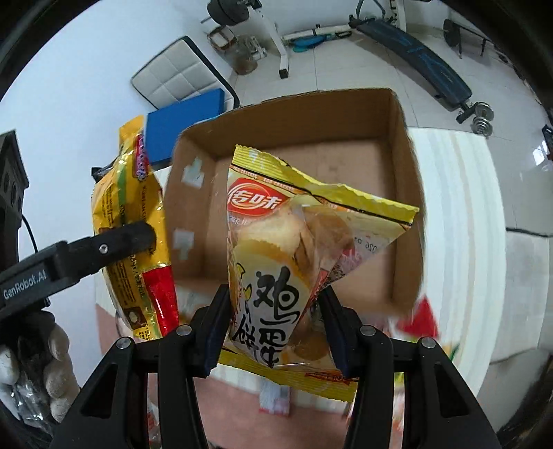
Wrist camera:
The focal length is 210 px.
Prompt: For this image, is the surface at (382, 127) less than 100 millimeters away from the camera?
Response: No.

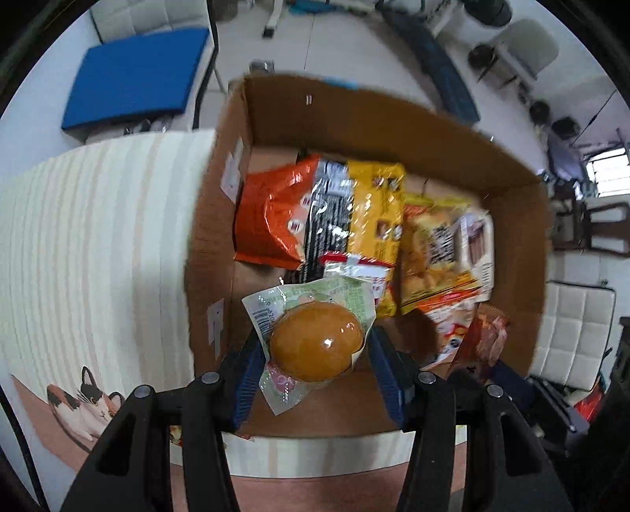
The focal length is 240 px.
Prompt: For this image, is the surface at (228, 389) less than 40 millimeters away from the camera?
Response: No.

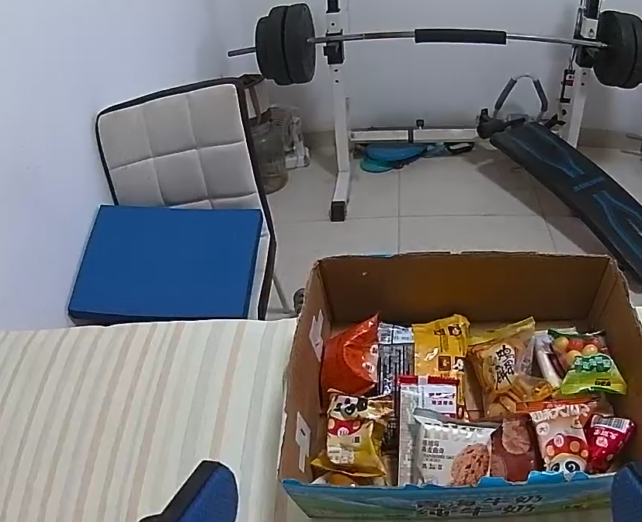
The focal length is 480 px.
Prompt: For this image, is the surface at (25, 306) less than 2000 millimeters away from the camera?
Response: Yes.

